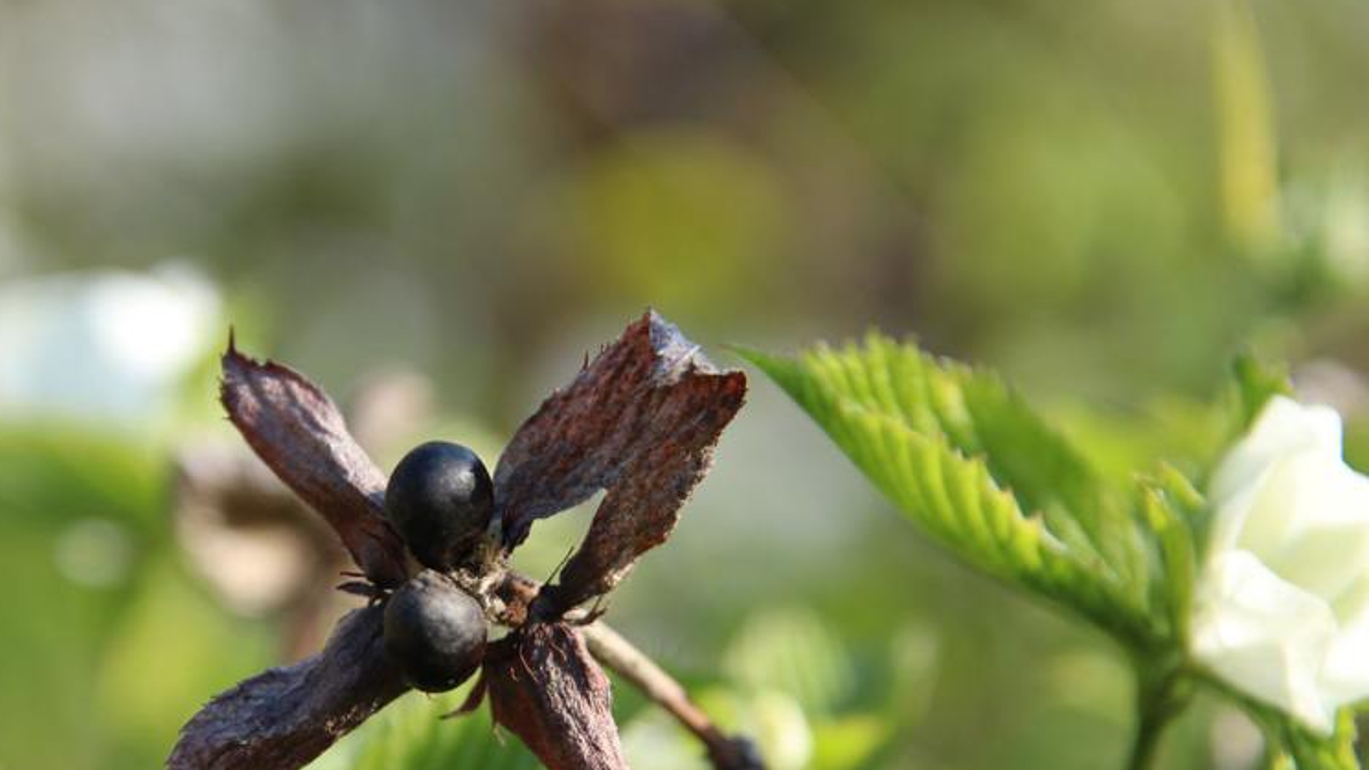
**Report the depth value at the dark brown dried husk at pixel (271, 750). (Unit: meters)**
Approx. 0.162 meters

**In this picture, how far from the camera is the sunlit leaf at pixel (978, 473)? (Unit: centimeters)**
Approx. 18.1 centimeters

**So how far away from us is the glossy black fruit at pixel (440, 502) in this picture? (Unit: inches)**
Approx. 6.4 inches

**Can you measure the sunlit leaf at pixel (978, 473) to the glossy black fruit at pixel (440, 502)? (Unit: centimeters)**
Approx. 3.7 centimeters

